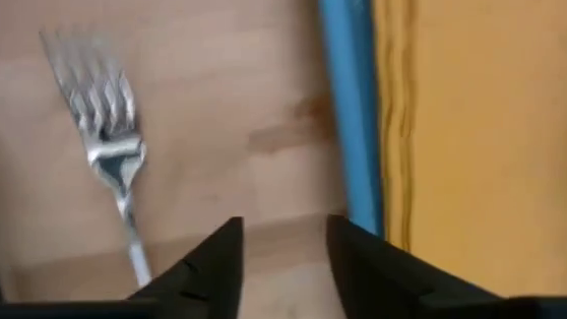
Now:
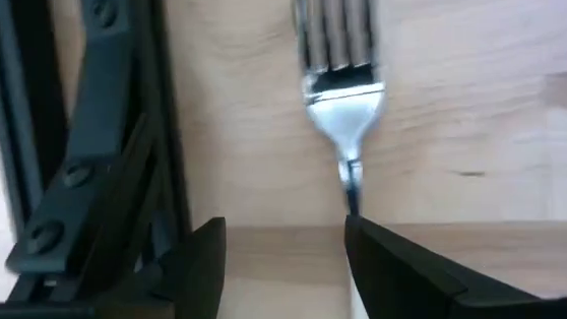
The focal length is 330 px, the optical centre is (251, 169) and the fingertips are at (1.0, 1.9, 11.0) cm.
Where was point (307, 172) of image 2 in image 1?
[93, 211]
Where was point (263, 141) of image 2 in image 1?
[55, 189]
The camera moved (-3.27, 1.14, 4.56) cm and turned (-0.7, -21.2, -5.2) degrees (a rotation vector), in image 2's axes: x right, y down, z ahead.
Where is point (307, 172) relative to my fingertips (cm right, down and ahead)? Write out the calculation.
Same point in image 1: (93, 211)
Lens distortion: small
Without the rotation = (93, 211) rotated by (0.7, 21.2, 5.2) degrees = (223, 195)
Shift in x = 223 − 307 = -84 px
Pixels from centre = 223 − 251 = -28 px
Depth = (focal length × move right − pixels from centre × move ahead) ÷ shift = (330 × (-3.27) − (-28) × 4.56) ÷ (-84) = (-1079.1 − (-127.68)) ÷ (-84) = -951.42 ÷ (-84) = 11.3 cm
Right of the camera = (x − centre x) × depth ÷ focal length = (307 − 251) × 11.3 ÷ 330 = 1.9 cm
Down from the camera = (y − centre y) × depth ÷ focal length = (172 − 169) × 11.3 ÷ 330 = 0.1 cm
From the fingertips = (right, down, depth) − fingertips = (1.9, 0.1, 11.3) − (1.0, 1.9, 11.0) = (0.9, -1.8, 0.3) cm
If I closed now, would that point be between the fingertips? maybe
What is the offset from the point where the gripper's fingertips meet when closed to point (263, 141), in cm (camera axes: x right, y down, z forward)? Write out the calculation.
Same point in image 1: (55, 189)
Lens distortion: small
Without the rotation = (55, 189) rotated by (0.7, 21.2, 5.2) degrees = (195, 172)
Shift in x = 195 − 263 = -68 px
Pixels from centre = 195 − 251 = -56 px
Depth = (focal length × move right − pixels from centre × move ahead) ÷ shift = (330 × (-3.27) − (-56) × 4.56) ÷ (-68) = (-1079.1 − (-255.36)) ÷ (-68) = -823.74 ÷ (-68) = 12.1 cm
Right of the camera = (x − centre x) × depth ÷ focal length = (263 − 251) × 12.1 ÷ 330 = 0.4 cm
Down from the camera = (y − centre y) × depth ÷ focal length = (141 − 169) × 12.1 ÷ 330 = -1.0 cm
From the fingertips = (right, down, depth) − fingertips = (0.4, -1.0, 12.1) − (1.0, 1.9, 11.0) = (-0.6, -2.9, 1.1) cm
If I closed now, would that point be between the fingertips? no
